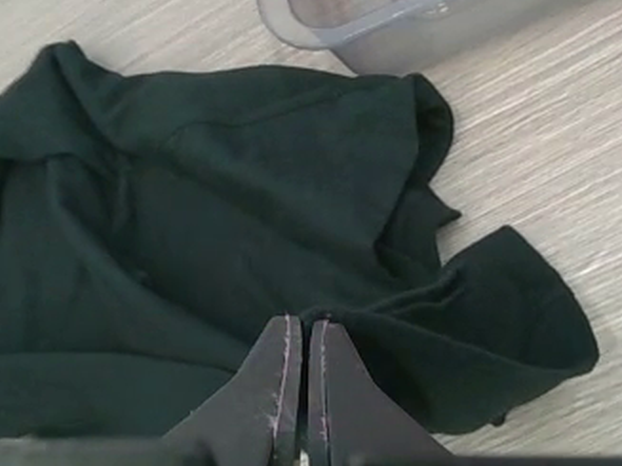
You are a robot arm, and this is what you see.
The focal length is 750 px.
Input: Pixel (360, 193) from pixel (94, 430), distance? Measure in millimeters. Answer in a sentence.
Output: A straight line from pixel (360, 193) to pixel (94, 430) would be 211 millimetres long.
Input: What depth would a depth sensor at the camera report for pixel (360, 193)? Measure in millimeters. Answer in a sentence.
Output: Pixel (360, 193) lies at roughly 377 millimetres from the camera.
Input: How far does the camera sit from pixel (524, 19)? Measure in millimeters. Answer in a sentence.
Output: Measured from the camera, pixel (524, 19) is 421 millimetres away.
